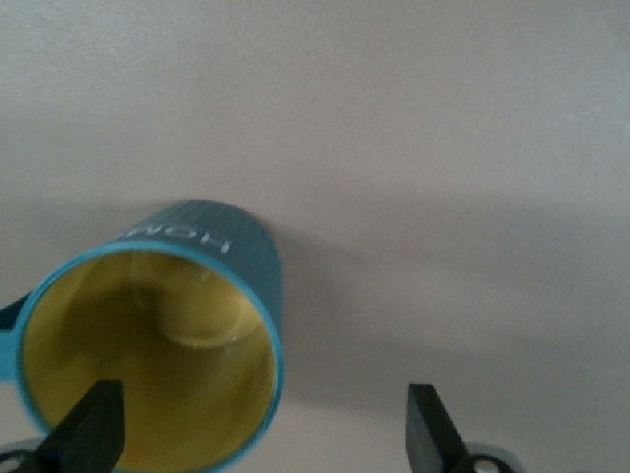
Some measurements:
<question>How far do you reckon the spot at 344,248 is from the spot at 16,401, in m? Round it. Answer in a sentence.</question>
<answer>The Euclidean distance from the spot at 344,248 to the spot at 16,401 measures 0.19 m.</answer>
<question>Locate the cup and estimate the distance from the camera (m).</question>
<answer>161,348, 0.25 m</answer>
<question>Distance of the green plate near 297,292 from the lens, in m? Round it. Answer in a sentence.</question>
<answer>I'd need a view that shows the green plate, and this one doesn't.</answer>
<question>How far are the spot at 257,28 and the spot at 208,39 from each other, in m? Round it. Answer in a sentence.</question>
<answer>Measured in 3D, the distance from the spot at 257,28 to the spot at 208,39 is 0.02 m.</answer>
